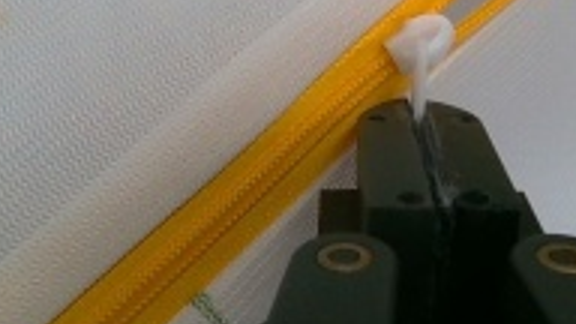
<question>Find the distance between pixel (451,193) and pixel (523,235). (Unit: inches)</question>
<answer>0.4 inches</answer>
<question>distance pixel (175,139) and pixel (16,34)
(Unit: inches)</question>
<answer>I'd say 1.4 inches.</answer>
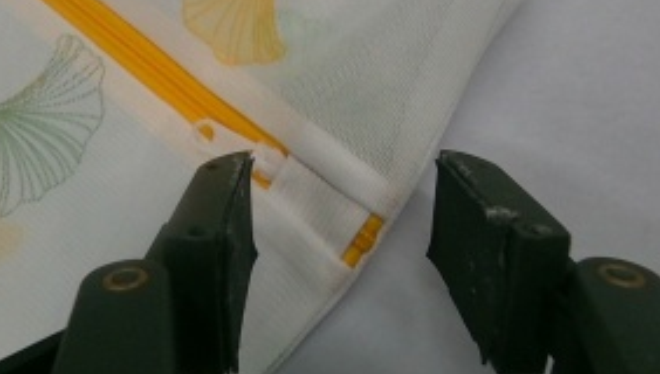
<question>Find the distance between pixel (490,94) and pixel (516,66). (Unit: inches)</question>
<answer>0.4 inches</answer>
<question>distance pixel (630,125) and pixel (576,64)
(Unit: inches)</question>
<answer>I'd say 0.8 inches.</answer>
